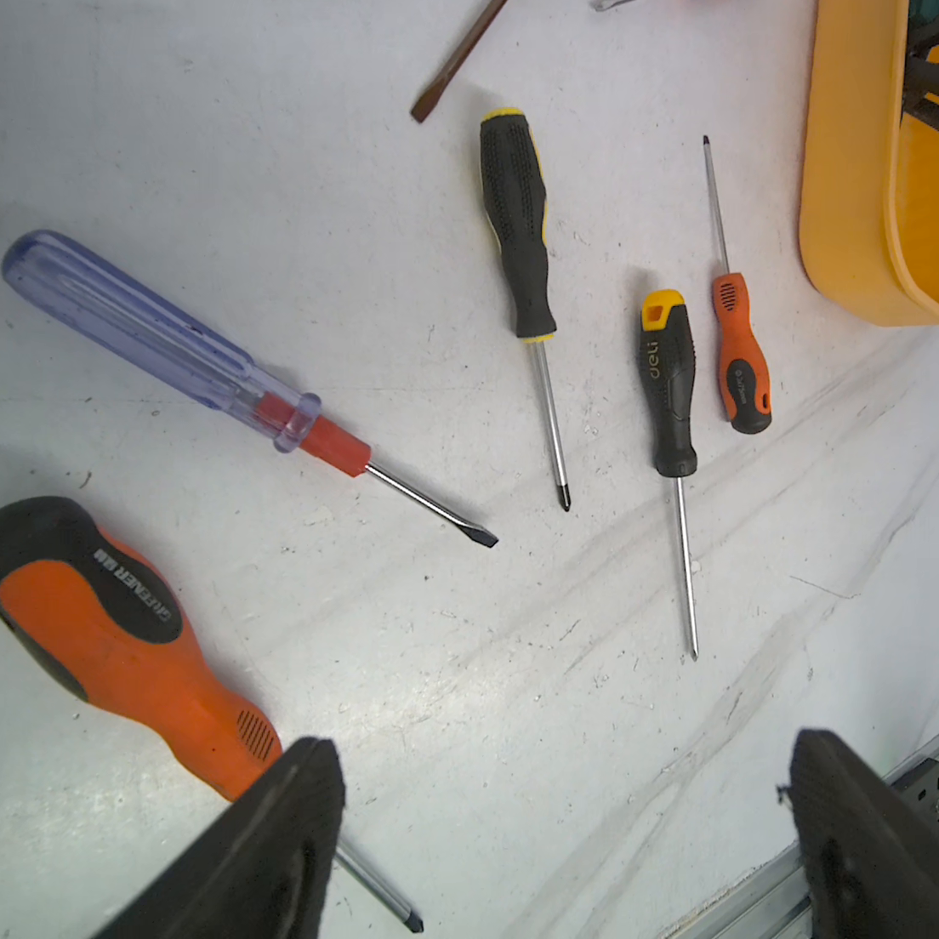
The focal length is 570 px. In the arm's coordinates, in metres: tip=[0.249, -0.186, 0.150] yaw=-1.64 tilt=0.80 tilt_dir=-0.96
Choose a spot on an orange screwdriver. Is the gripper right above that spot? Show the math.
Orange screwdriver: at (76, 593)
Going straight down, the gripper lands at: (306, 586)
Error right in the picture ≈ -0.062 m
Error up in the picture ≈ 0.014 m
Picture right, in the arm's axes = (cos(yaw), sin(yaw)) = (cos(-1.64), sin(-1.64)) = (-0.069, -0.998)
Picture up, in the arm's axes = (-sin(yaw), cos(yaw)) = (0.998, -0.069)
Move = error right * picture right + error up * picture up = -0.062 * (-0.069, -0.998) + 0.014 * (0.998, -0.069) = (0.018, 0.061) m
Goal = tip + move = (0.249, -0.186) + (0.018, 0.061) = (0.267, -0.125) m
Length of the move = sqrt(0.018^2 + 0.061^2) = 0.064 m
Lined up (within 0.02 m)? 0.064 >= 0.02, so no
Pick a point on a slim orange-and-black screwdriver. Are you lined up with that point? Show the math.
Slim orange-and-black screwdriver: at (745, 377)
Going straight down, the gripper lands at: (306, 586)
Error right in the picture ≈ 0.222 m
Error up in the picture ≈ 0.077 m
Picture right, in the arm's axes = (cos(yaw), sin(yaw)) = (cos(-1.64), sin(-1.64)) = (-0.069, -0.998)
Picture up, in the arm's axes = (-sin(yaw), cos(yaw)) = (0.998, -0.069)
Move = error right * picture right + error up * picture up = 0.222 * (-0.069, -0.998) + 0.077 * (0.998, -0.069) = (0.062, -0.227) m
Goal = tip + move = (0.249, -0.186) + (0.062, -0.227) = (0.311, -0.413) m
Length of the move = sqrt(0.062^2 + (-0.227)^2) = 0.235 m
Lined up (within 0.02 m)? 0.235 >= 0.02, so no
